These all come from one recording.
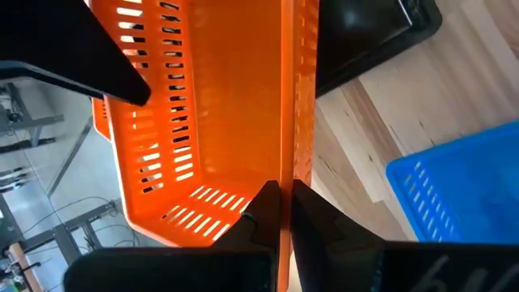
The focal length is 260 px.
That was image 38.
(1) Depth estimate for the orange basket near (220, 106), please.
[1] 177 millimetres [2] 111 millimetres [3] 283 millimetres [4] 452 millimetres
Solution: 1
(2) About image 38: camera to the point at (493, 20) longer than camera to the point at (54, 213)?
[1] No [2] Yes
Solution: 1
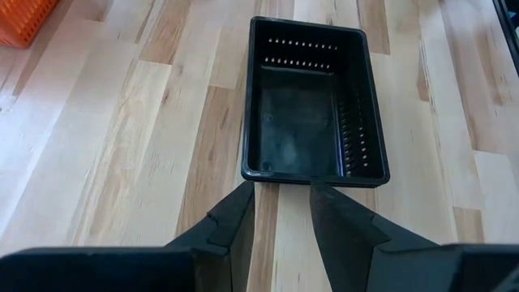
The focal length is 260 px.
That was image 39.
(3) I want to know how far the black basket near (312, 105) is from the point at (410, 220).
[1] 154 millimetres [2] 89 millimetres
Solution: 1
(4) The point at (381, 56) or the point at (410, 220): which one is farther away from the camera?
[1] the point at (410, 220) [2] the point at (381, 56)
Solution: 2
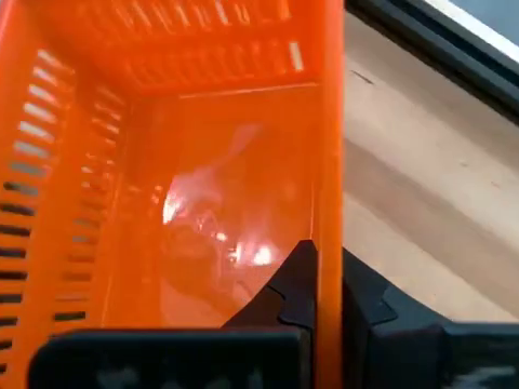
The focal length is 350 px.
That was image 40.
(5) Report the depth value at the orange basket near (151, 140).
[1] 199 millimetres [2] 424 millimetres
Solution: 1
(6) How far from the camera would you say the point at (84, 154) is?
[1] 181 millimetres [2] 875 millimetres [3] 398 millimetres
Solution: 1
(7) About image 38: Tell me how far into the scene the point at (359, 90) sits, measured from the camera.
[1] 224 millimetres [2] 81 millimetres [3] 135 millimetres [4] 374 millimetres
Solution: 1
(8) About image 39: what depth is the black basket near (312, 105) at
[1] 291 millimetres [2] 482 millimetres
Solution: 1
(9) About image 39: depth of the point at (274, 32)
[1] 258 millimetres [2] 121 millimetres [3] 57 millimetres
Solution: 1
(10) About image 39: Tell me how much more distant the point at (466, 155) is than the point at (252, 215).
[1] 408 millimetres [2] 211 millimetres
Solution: 2
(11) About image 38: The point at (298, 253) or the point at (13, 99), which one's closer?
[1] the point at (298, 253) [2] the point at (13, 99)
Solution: 1
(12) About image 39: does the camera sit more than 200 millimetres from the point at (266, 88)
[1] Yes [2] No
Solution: 1
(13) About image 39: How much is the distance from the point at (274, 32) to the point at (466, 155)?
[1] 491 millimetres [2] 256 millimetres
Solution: 2
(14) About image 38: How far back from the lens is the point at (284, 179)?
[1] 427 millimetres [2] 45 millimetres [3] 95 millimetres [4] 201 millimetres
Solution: 3
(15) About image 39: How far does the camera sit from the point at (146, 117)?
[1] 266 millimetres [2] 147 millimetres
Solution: 1
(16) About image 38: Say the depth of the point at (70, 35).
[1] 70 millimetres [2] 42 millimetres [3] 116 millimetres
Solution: 3
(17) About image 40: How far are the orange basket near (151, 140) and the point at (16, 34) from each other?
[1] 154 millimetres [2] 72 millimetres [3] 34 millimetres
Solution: 2
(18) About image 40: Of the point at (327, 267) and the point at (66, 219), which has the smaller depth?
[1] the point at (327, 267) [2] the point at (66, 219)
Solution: 1
